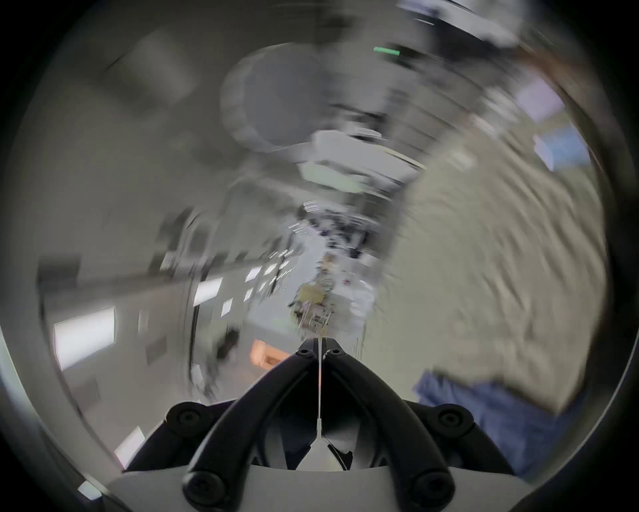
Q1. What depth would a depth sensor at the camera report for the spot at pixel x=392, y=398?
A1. 2.2in.

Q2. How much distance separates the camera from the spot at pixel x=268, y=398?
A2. 2.3in.

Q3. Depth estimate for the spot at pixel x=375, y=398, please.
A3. 2.2in.

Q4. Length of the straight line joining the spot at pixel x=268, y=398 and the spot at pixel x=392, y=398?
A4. 1.9in.

